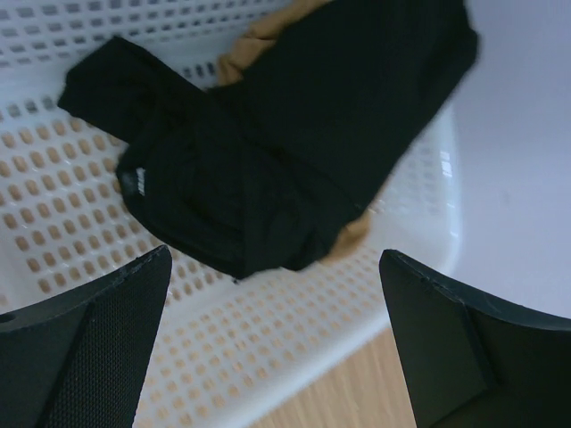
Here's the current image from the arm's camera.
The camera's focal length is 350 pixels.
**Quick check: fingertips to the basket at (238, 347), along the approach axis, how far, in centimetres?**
approx. 0.5 cm

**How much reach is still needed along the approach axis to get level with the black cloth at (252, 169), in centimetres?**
approx. 10.6 cm

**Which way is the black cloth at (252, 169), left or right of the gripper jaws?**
left

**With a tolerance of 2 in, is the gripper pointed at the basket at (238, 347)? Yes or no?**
no

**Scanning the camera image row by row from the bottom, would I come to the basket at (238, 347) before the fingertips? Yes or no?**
yes

